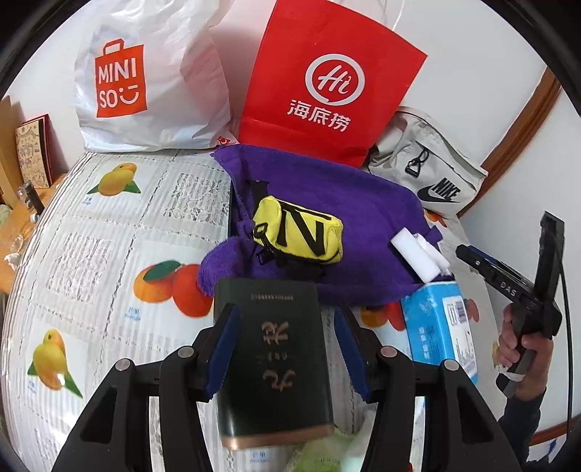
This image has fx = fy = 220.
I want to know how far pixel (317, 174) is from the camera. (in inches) approx. 12.7 in
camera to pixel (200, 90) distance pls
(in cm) approx. 20.5 cm
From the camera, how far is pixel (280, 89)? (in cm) approx. 25.5 cm
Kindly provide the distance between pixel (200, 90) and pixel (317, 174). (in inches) approx. 8.2 in
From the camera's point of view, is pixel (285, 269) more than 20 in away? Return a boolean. false
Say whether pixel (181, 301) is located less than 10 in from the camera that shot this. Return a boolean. true
